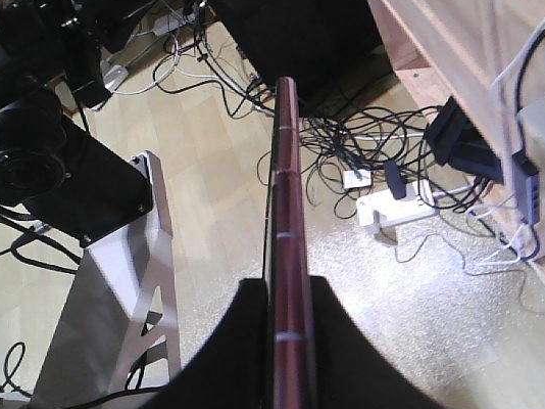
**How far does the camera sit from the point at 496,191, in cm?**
104 cm.

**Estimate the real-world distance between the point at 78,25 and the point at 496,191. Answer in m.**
0.91 m.

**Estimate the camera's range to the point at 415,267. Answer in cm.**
117 cm.

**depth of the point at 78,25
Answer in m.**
0.36 m.

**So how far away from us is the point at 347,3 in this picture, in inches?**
53 in.

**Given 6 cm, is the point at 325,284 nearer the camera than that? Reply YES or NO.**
NO.

